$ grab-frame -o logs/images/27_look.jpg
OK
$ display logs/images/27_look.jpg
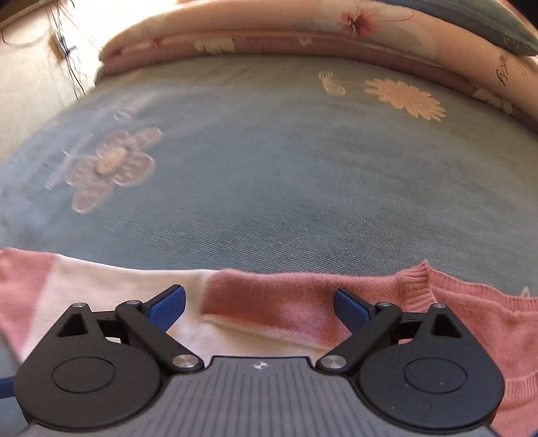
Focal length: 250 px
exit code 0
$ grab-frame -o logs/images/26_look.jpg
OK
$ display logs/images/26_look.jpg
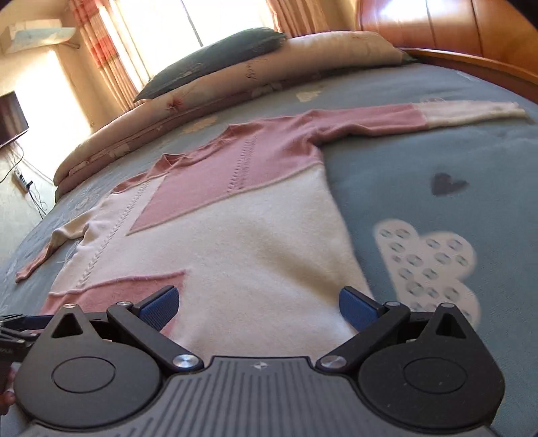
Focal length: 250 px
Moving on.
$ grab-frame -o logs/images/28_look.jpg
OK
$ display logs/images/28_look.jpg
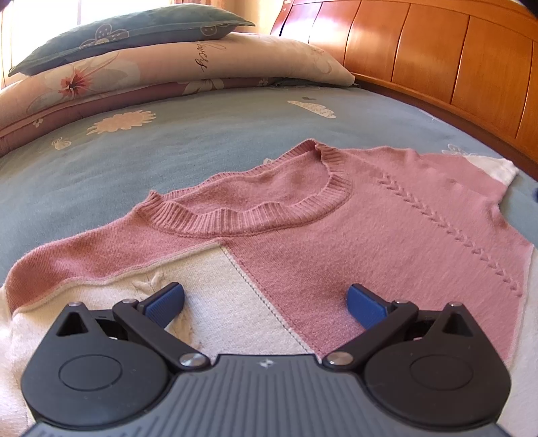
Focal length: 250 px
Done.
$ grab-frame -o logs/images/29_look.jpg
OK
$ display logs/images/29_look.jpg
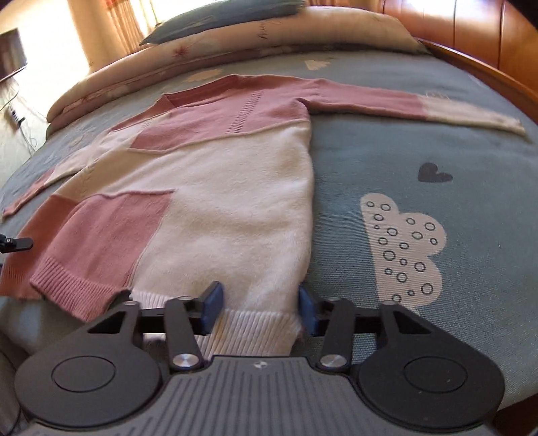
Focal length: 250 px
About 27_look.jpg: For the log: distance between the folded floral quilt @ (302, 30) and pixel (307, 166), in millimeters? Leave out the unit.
437
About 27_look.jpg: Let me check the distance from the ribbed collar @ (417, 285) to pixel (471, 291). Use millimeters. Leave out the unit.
54
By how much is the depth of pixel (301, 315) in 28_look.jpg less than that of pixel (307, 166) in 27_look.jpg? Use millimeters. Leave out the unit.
104
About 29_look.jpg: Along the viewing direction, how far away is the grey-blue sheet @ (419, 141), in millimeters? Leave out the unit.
245
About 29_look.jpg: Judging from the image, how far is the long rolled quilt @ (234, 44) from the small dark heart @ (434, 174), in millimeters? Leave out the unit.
864
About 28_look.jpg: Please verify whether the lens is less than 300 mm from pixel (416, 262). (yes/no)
yes
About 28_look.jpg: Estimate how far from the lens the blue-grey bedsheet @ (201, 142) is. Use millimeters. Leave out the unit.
309
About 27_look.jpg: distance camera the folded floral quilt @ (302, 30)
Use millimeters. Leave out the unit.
422
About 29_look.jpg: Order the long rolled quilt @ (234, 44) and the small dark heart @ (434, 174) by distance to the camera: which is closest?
small dark heart
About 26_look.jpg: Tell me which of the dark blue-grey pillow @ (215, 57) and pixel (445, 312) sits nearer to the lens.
pixel (445, 312)
